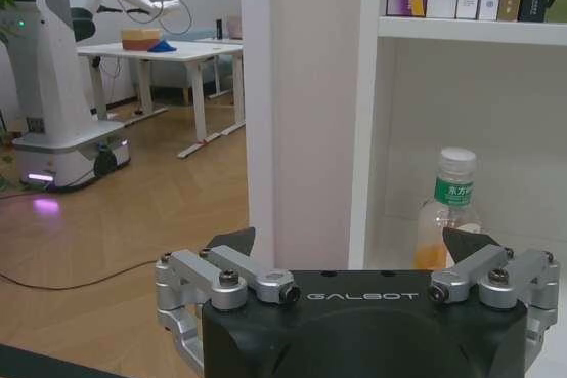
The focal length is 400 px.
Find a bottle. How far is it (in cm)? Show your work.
Location: (451, 209)
Opposite edges: (422, 207), (474, 211)
Size in the image = √((474 - 422)² + (211 - 207)²) = 52 px
Actual size ≈ 5.8 cm
Distance from the camera = focal length × actual size / size in the image = 400 × 5.8 / 52 = 44.6 cm
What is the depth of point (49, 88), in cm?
217.8
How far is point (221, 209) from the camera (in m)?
2.22
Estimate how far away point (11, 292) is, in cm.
156.4
